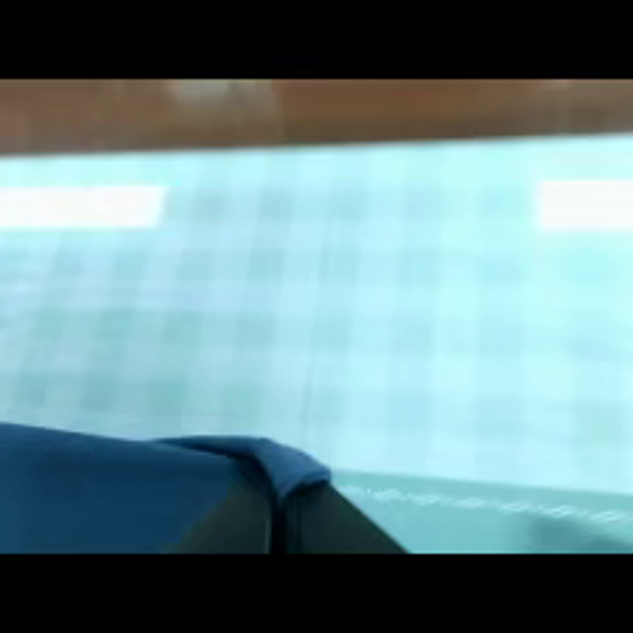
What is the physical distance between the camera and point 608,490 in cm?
53.5

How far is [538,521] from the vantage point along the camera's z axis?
1.754 ft

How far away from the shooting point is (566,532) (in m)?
0.528

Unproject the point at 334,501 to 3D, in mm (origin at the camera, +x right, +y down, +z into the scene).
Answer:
(15, 37, 160)

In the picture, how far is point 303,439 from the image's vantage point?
0.607 m

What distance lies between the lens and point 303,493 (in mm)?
167

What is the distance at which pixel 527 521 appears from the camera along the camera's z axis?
21.10 inches

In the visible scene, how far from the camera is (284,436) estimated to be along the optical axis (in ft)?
2.009

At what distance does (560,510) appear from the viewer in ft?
1.757

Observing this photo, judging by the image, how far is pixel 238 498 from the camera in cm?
16.1
